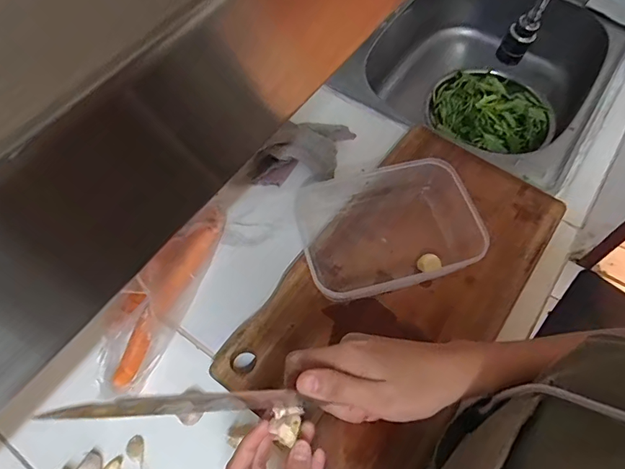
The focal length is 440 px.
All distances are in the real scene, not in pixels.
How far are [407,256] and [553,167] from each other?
0.870 ft

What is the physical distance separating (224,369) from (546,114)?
0.677 metres

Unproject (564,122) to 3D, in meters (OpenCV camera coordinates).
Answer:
(0.566, -0.252, 0.964)

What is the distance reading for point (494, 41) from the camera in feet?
3.078

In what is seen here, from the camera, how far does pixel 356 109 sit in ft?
2.180

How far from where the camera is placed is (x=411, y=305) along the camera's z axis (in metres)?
0.491

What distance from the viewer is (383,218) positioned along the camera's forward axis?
0.542 metres

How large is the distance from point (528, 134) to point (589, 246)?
94.0cm

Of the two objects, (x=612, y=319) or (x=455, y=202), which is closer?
(x=455, y=202)

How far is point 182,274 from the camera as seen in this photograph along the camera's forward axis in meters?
0.511

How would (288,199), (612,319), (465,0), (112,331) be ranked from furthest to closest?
(612,319)
(465,0)
(288,199)
(112,331)

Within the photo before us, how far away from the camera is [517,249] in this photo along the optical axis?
51.6 centimetres

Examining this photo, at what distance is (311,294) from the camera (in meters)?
0.491

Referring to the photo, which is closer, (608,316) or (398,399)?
(398,399)

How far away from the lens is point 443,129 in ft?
2.408

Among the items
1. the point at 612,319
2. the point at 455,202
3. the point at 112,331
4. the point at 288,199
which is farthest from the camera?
the point at 612,319

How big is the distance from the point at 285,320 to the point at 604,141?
2.368 ft

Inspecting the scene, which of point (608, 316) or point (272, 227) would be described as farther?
point (608, 316)

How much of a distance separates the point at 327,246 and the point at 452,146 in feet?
0.756

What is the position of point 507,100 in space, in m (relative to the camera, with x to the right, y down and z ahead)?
(0.347, -0.239, 0.768)

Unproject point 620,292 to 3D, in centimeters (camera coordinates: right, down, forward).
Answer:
(105.8, 19.8, 148.1)

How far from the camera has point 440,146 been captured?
0.593 metres

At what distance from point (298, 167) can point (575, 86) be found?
685 mm
